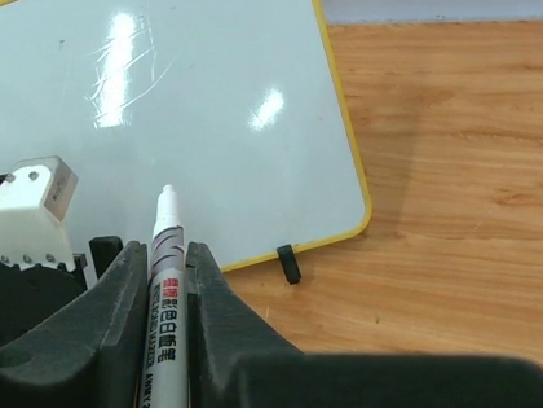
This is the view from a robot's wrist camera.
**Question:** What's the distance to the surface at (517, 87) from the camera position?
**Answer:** 622 mm

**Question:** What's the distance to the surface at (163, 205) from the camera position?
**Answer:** 177 mm

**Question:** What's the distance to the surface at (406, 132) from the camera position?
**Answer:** 604 mm

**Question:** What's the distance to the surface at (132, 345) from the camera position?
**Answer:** 100 mm

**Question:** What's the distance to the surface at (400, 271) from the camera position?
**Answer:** 500 mm

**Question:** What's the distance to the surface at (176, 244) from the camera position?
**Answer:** 151 mm

